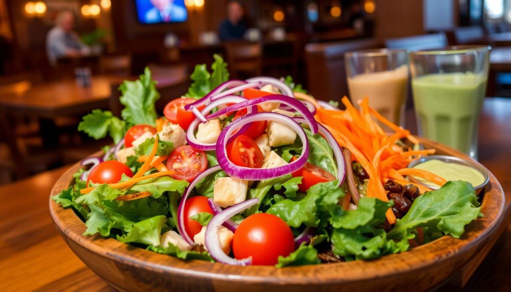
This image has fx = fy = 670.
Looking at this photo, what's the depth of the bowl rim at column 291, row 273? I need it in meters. approximately 0.327m
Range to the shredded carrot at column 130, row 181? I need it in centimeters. approximately 41.6cm
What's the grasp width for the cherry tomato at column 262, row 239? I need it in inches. approximately 1.3in
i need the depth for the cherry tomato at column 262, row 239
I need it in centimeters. approximately 35.9cm
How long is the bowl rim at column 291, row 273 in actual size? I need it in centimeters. approximately 21.8cm
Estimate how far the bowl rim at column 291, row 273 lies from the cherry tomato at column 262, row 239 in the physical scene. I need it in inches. approximately 1.4in
